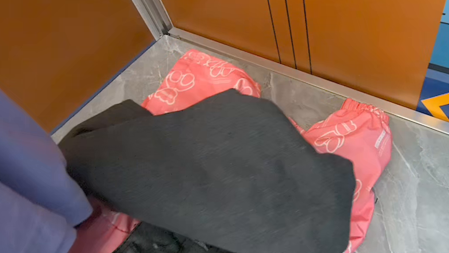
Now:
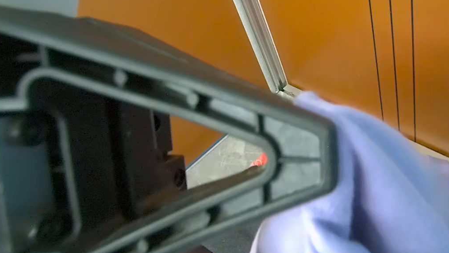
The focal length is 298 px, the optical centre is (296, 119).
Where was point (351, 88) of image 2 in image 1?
[243, 23]
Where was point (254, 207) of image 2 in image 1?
moved
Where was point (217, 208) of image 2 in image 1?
moved
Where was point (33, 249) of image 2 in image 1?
moved
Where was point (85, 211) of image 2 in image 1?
moved
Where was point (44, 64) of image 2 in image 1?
moved
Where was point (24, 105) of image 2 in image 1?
out of view
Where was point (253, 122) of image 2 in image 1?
moved
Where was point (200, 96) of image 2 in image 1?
moved
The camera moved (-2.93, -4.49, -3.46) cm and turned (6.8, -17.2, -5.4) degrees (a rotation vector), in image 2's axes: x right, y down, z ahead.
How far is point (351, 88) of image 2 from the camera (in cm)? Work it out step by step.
Same point in image 1: (243, 23)
Lens distortion: small, but non-square pixels can throw off triangulation
Depth ≈ 64.3 cm
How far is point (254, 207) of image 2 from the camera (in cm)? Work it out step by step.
Same point in image 1: it moved, so can't triangulate
Depth ≈ 6.5 cm
